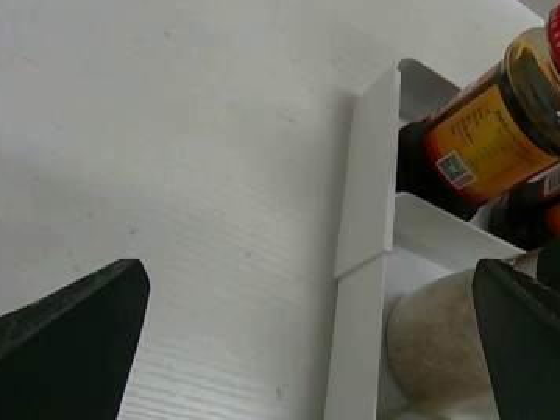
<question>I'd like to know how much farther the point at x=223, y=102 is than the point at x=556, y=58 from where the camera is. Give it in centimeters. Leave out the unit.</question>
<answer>6.9</answer>
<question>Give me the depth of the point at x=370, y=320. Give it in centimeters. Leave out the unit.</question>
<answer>26.1</answer>
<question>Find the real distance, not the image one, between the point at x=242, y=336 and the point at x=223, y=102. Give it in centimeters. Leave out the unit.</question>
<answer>12.2</answer>
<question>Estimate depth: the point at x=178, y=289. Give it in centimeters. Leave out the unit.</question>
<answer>26.1</answer>
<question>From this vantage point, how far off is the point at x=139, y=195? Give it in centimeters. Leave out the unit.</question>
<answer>27.1</answer>
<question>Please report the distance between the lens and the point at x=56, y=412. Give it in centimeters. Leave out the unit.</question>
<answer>10.6</answer>
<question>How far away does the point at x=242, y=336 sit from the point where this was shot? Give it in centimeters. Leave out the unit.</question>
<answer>26.6</answer>
